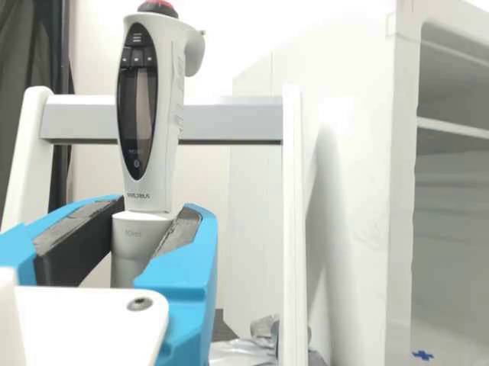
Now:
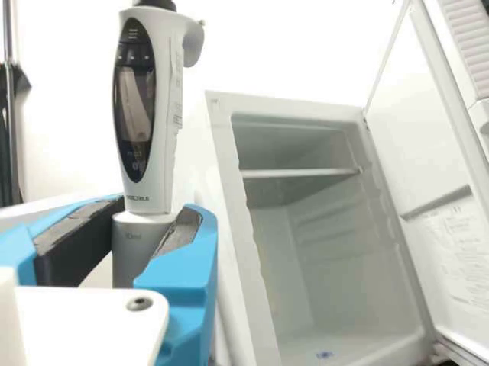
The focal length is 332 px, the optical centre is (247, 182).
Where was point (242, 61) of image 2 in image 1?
out of view
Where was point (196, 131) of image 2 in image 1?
[358, 40]
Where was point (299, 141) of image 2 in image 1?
[457, 82]
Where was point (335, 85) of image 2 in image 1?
out of view
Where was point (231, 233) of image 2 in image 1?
[390, 208]
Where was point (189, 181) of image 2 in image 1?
[316, 112]
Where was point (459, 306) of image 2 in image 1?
out of view
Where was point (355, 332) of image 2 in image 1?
[449, 329]
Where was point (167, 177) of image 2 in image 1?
moved
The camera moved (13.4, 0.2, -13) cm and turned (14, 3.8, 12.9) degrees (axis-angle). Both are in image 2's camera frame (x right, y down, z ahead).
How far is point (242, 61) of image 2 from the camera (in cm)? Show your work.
Match in image 1: out of view, so can't triangulate
Depth by eye: about 100.1 cm
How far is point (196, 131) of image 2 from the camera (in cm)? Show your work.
Match in image 1: (358, 40)
Lens distortion: small
Corrected for the turn = (358, 40) rotated by (-14, -3.8, -12.9) degrees = (304, 113)
Disparity in x = 304 - 196 = 108 px
Pixels from centre = 304 - 247 = 57 px
Depth = (focal length * move right - pixels from centre * move ahead) / disparity = (332 * 13.4 - 57 * (-13)) / 108 = (4448.8 - (-741)) / 108 = 5189.8 / 108 = 48.1 cm
